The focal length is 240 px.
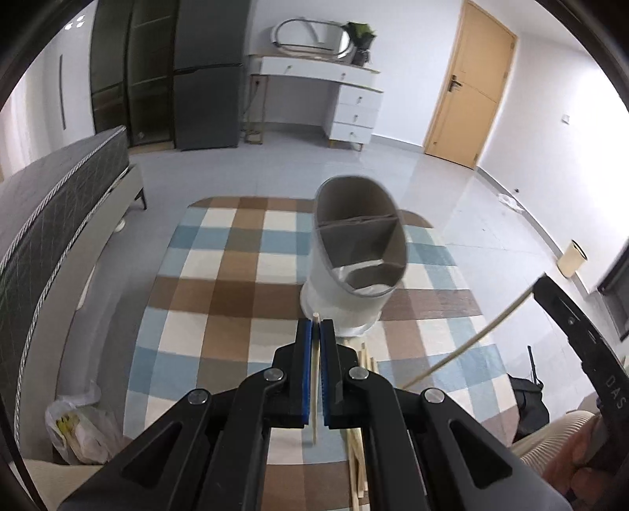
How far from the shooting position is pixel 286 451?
0.21 meters

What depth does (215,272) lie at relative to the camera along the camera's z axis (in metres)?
0.36

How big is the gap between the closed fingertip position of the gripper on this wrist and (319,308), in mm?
159

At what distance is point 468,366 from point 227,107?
5.930ft

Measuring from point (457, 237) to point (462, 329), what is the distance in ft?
3.54

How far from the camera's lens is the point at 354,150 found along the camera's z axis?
1.85 m

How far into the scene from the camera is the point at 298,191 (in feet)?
4.04

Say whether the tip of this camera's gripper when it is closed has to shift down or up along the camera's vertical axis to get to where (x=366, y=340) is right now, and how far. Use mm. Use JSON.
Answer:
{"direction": "down", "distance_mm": 66}

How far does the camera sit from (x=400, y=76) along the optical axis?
163.7 centimetres

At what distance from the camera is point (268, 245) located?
41.9 cm

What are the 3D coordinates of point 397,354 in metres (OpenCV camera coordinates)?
(0.118, 0.122, 0.311)

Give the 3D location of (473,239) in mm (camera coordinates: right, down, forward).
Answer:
(984, -175, 1249)

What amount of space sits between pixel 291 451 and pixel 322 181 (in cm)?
135.8

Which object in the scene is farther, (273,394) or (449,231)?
(449,231)

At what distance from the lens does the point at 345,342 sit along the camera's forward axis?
311 millimetres

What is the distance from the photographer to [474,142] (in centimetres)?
220.6

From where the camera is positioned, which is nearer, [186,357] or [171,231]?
[186,357]

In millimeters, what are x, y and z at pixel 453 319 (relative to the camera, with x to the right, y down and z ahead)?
(244, 89, 366)

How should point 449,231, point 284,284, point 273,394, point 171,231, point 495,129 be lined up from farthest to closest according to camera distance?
point 495,129, point 449,231, point 171,231, point 284,284, point 273,394

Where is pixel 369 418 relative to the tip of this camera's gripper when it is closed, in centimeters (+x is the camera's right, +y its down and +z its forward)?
(1.6, 0.8, -7.3)

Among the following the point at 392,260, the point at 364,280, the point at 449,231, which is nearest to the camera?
the point at 364,280

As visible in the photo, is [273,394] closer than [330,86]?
Yes

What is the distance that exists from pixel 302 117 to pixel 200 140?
98.3 centimetres

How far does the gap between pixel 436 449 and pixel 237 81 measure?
1.78 meters

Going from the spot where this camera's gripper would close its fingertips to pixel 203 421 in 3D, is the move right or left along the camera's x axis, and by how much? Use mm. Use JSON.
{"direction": "left", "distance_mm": 31}

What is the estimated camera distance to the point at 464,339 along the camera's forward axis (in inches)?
13.41
